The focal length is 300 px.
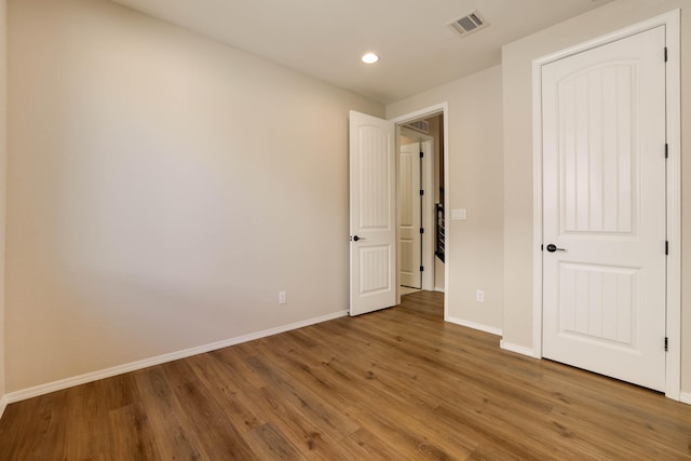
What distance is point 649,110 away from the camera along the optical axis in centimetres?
200

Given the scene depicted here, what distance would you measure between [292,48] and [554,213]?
106 inches

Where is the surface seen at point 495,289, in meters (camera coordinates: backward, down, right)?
(-3.09, 0.61, 1.54)

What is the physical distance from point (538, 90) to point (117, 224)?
3478mm

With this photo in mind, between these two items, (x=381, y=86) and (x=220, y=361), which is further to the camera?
(x=381, y=86)

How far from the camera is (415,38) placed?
2.60 meters

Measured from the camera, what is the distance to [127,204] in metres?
2.26

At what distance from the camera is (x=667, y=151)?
76.5 inches

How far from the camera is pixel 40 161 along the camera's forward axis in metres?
1.95

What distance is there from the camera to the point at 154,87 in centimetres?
236

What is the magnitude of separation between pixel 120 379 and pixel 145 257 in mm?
881

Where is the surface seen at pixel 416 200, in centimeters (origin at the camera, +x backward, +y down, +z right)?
(-510, -51, 120)

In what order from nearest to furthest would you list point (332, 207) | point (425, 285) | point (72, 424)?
point (72, 424)
point (332, 207)
point (425, 285)

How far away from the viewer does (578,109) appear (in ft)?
7.55

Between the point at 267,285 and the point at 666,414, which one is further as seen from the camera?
the point at 267,285

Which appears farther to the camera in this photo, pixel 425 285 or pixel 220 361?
pixel 425 285

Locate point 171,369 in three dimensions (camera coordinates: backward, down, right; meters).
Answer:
(-2.31, 1.07, -1.34)

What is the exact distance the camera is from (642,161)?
2035 mm

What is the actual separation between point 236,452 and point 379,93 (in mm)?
3739

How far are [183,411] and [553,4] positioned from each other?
3702 millimetres

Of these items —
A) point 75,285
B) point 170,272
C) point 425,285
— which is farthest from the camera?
point 425,285

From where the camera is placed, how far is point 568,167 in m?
2.36

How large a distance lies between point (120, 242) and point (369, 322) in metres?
2.48
